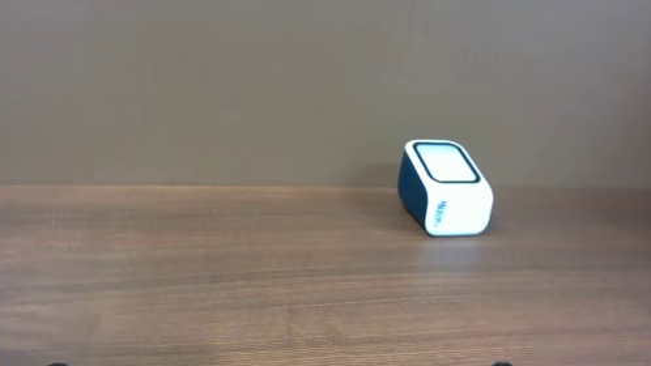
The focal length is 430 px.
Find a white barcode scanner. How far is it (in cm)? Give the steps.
Location: (446, 196)
Edge pixels: (398, 188), (490, 188)
Apparent size = 490 - 398 = 92 px
Actual size ≈ 11.7 cm
Distance from the camera = focal length · actual size / apparent size = 430 · 11.7 / 92 = 54.7 cm
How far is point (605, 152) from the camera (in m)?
0.684
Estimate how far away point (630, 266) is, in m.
0.502
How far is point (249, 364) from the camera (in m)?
0.329
